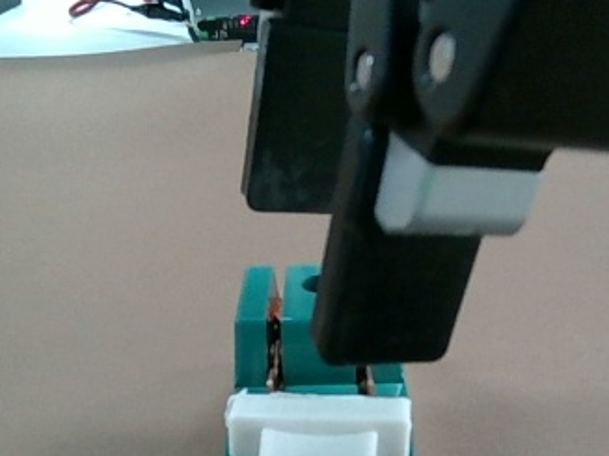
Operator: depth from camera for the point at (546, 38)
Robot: roughly 7.8 cm
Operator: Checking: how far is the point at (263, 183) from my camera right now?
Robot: roughly 16.7 cm
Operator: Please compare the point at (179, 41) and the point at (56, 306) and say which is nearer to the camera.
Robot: the point at (56, 306)
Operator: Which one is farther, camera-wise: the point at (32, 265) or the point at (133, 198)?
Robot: the point at (133, 198)
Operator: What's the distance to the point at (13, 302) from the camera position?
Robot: roughly 27.1 cm
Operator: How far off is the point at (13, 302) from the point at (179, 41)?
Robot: roughly 38.6 cm
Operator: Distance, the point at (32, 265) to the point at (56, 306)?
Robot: roughly 3.6 cm
